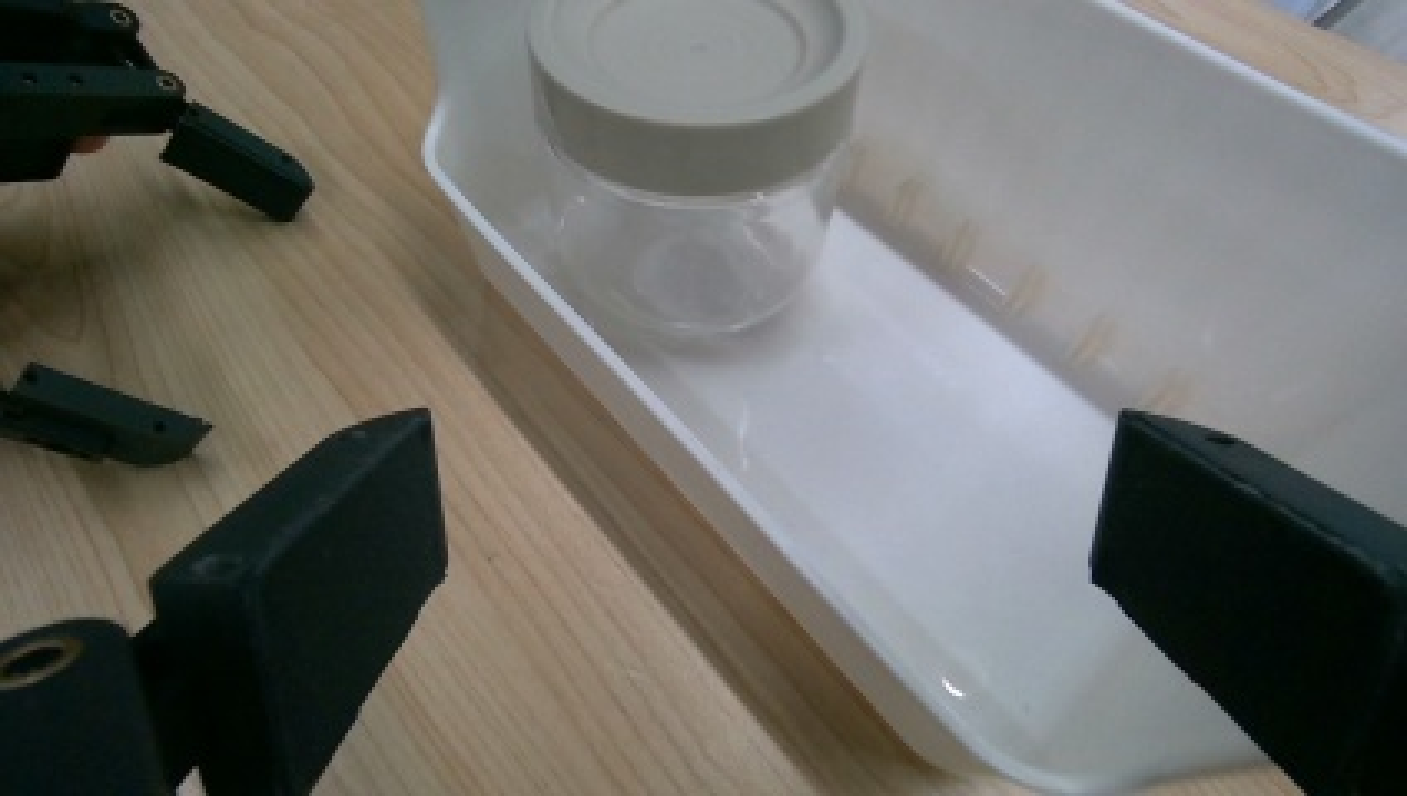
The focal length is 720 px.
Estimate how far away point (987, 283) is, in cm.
23.4
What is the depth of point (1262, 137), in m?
0.16
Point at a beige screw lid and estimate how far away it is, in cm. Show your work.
Location: (695, 91)
Endpoints: (539, 97), (854, 97)
Size in the image = 854 - 539 = 315 px
Actual size ~ 6.9 cm
Depth = focal length * actual size / size in the image = 720 * 6.9 / 315 = 15.8 cm
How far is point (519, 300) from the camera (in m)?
0.20
